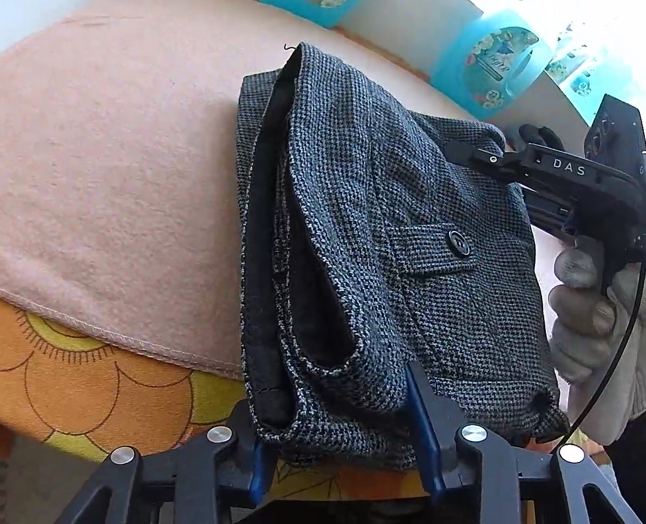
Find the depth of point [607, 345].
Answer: 159 mm.
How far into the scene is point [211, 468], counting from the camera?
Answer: 61 mm.
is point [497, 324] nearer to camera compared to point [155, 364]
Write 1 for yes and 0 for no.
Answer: 0
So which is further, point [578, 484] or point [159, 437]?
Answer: Point [159, 437].
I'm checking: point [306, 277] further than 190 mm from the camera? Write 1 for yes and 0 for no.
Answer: 0
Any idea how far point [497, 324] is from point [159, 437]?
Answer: 157 mm.
